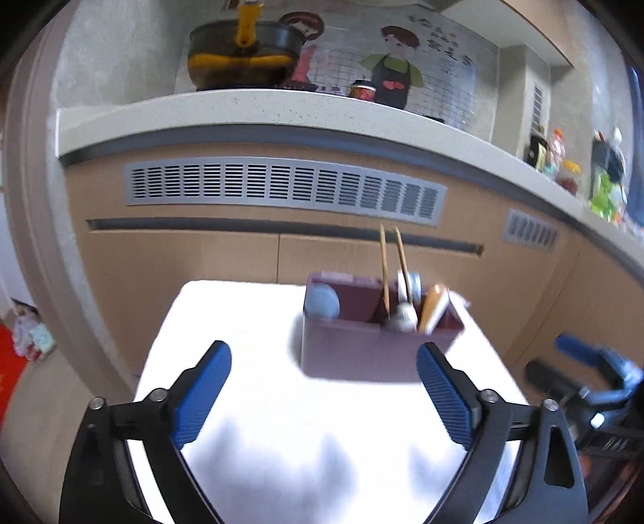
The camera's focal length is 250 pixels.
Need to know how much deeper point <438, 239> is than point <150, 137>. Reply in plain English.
Looks like 16.6 centimetres.
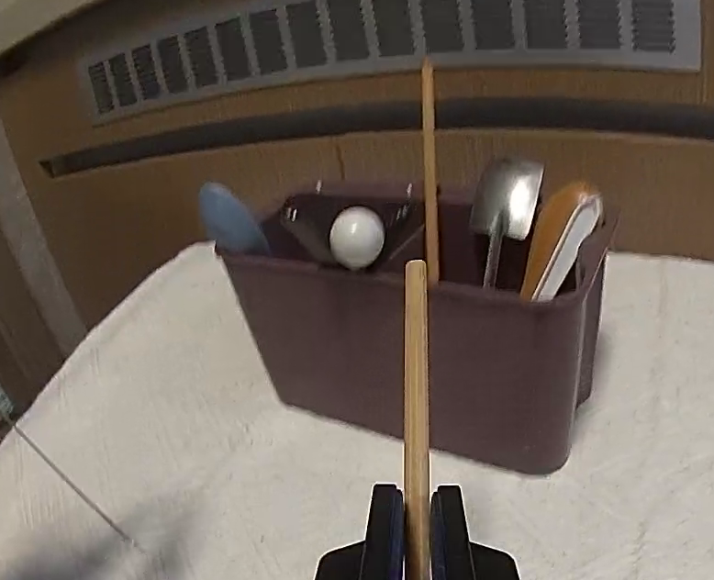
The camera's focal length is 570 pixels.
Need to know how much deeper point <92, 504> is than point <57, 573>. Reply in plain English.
Looks like 4.2 centimetres.
